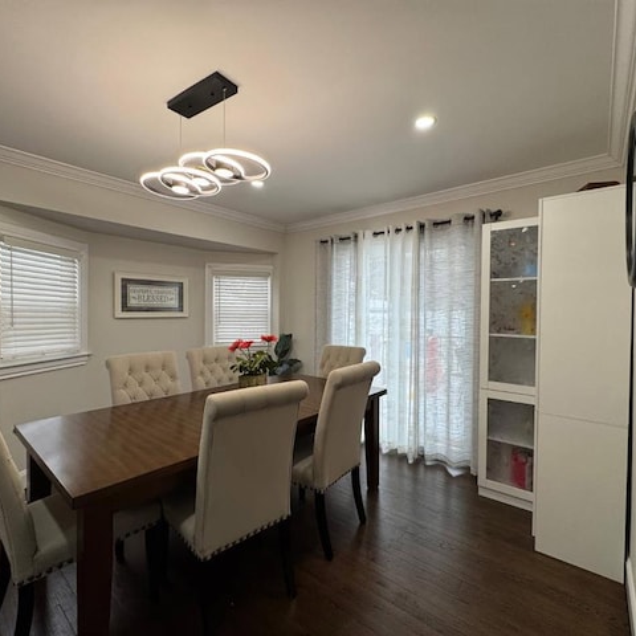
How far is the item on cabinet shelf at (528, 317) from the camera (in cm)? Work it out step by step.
Opposite edges: (527, 302), (527, 335)
Real size: about 25.3 cm
Size in the image = 335 - 302 = 33 px
Focal length: about 360 px
Distance from the camera = focal length * real size / size in the image = 360 * 25.3 / 33 = 276.0 cm
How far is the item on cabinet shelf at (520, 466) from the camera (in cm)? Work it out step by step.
Opposite edges: (522, 448), (521, 489)
Real size: about 32.1 cm
Size in the image = sqrt((522 - 521)^2 + (489 - 448)^2) = 41 px
Distance from the camera = focal length * real size / size in the image = 360 * 32.1 / 41 = 281.9 cm
